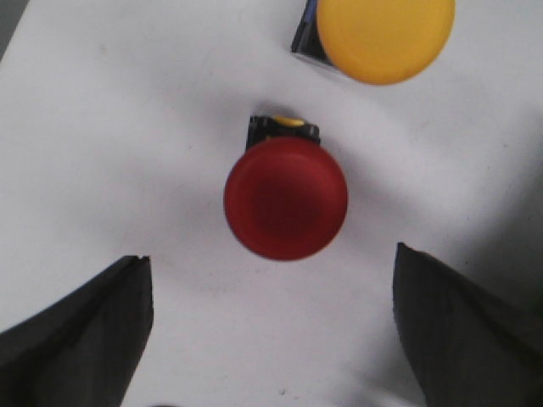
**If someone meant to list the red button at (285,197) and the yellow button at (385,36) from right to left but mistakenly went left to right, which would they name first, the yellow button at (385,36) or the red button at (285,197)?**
the red button

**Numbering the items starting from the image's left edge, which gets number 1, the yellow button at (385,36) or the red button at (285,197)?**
the red button

